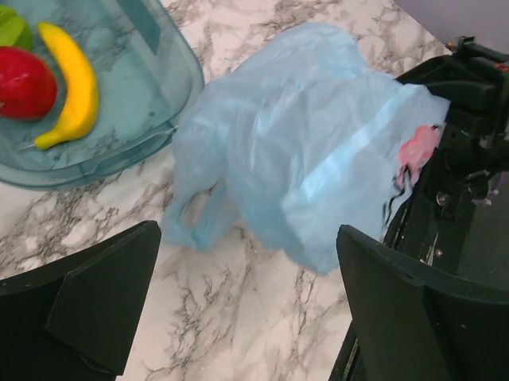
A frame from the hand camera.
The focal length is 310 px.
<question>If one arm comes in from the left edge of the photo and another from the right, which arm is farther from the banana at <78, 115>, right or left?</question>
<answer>right</answer>
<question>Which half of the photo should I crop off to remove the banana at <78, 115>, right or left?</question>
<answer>left</answer>
